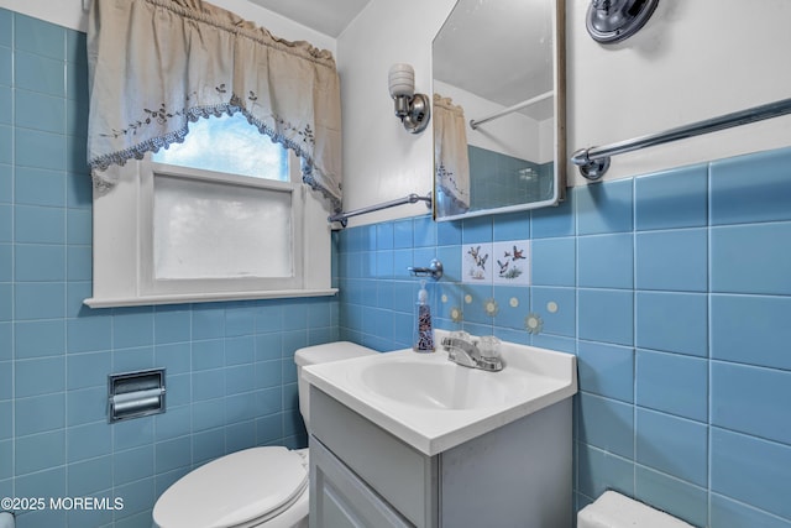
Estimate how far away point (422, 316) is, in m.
1.094
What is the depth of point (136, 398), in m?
1.250
